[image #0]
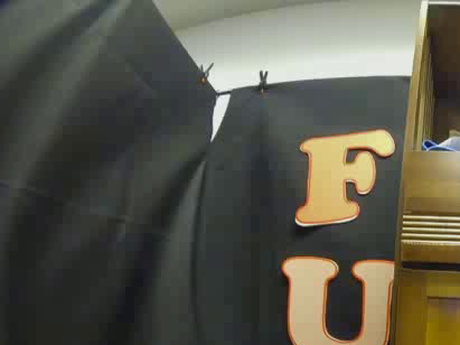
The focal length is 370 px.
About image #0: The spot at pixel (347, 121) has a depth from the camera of 1.07 m.
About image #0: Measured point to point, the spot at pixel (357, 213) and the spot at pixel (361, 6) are 1.92 m apart.
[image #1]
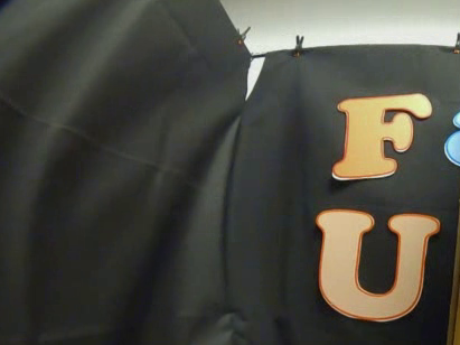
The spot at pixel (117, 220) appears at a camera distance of 0.72 m.
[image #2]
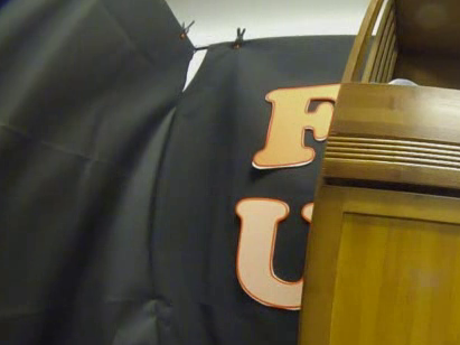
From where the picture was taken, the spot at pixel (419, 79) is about 0.82 m away.
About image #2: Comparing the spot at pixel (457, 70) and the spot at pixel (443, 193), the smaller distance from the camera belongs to the spot at pixel (443, 193).
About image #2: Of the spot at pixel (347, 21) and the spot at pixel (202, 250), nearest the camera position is the spot at pixel (202, 250).
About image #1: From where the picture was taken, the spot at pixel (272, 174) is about 1.08 m away.
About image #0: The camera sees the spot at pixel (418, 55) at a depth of 0.53 m.
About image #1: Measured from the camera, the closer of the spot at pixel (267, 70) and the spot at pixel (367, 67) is the spot at pixel (367, 67).
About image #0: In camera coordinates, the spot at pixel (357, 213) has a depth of 0.89 m.
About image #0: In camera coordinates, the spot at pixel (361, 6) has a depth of 2.12 m.
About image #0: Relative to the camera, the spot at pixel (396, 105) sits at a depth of 1.02 m.
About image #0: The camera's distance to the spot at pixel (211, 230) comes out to 1.07 m.
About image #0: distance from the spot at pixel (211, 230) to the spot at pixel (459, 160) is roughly 0.81 m
